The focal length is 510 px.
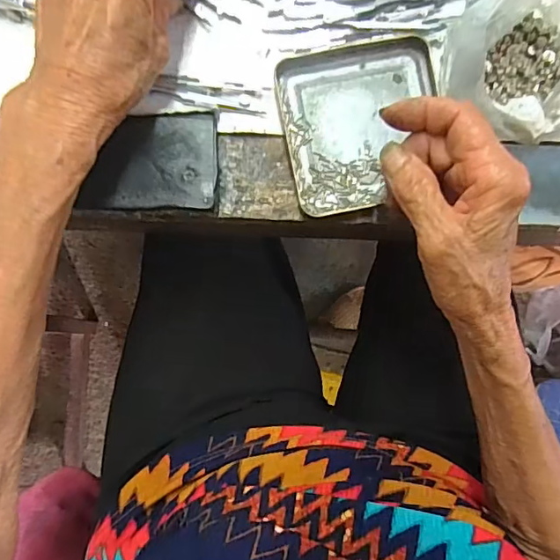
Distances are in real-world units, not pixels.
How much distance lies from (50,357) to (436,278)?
2.853ft

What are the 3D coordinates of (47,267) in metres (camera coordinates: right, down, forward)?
(-0.116, -0.005, 0.270)

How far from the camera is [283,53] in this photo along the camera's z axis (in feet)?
1.094

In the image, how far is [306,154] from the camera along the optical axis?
325mm

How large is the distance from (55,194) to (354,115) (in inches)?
7.07

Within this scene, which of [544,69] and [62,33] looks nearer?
[62,33]

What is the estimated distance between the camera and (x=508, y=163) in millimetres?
240

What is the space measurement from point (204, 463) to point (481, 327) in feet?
0.715

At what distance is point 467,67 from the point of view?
0.302 meters

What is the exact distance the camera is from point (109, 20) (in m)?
0.265

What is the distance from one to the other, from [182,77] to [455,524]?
0.307 meters

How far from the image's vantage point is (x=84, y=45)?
26.5 centimetres

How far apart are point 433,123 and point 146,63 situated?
15.0 centimetres

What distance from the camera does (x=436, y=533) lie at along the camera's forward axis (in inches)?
10.56

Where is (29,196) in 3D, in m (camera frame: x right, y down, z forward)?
(-0.117, -0.037, 0.255)

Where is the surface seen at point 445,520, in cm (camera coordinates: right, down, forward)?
(9.5, 13.9, 27.7)

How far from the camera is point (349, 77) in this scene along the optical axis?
1.083 ft

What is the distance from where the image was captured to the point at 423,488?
0.316 m

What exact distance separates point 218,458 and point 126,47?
259 millimetres
